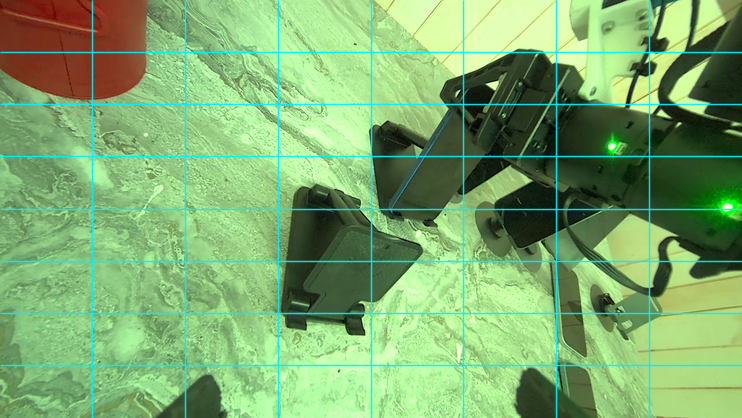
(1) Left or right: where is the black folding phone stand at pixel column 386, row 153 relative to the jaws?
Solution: right
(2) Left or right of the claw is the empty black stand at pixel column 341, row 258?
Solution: left
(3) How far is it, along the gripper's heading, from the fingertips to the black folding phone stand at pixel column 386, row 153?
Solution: 0.317 m
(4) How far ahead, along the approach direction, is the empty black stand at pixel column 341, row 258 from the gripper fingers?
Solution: 0.114 m
